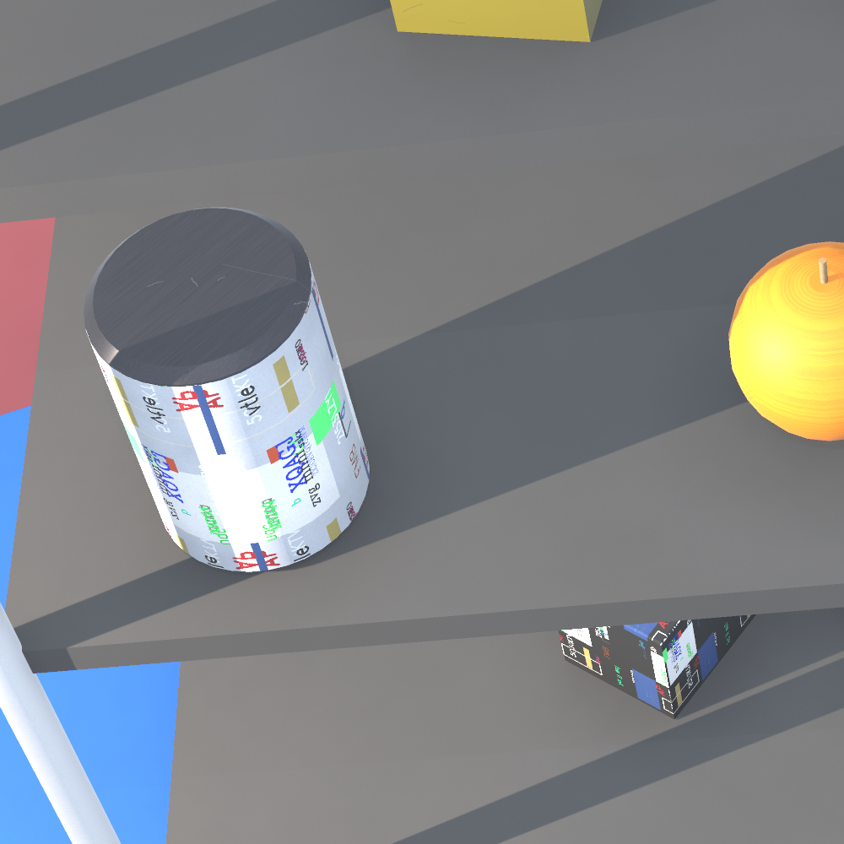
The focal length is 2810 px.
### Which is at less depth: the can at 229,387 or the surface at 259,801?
can at 229,387

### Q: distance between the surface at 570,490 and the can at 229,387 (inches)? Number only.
5.5

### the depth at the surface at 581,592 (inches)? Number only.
36.4

